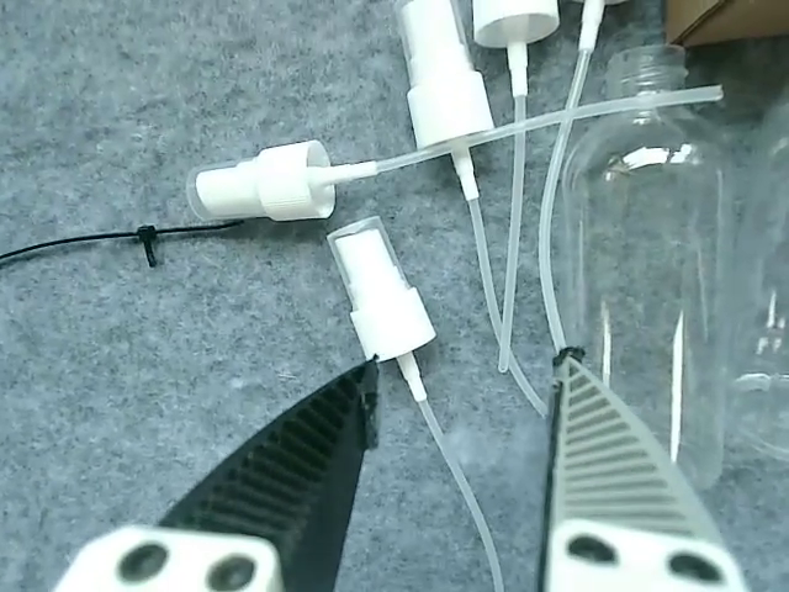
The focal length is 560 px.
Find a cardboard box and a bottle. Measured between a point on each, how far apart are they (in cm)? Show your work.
Cardboard box: pixel (694, 21), depth ≈ 14.0 cm
Bottle: pixel (645, 262), depth ≈ 17.1 cm
Offset across the image ≈ 5.9 cm
Depth offset = 17.1 - 14.0 = 3.1 cm
Total distance = sqrt(offset across the image^2 + depth offset^2) = sqrt(5.9^2 + 3.1^2) = 6.7 cm
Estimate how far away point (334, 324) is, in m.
0.19
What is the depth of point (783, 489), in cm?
17.5
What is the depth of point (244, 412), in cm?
20.0
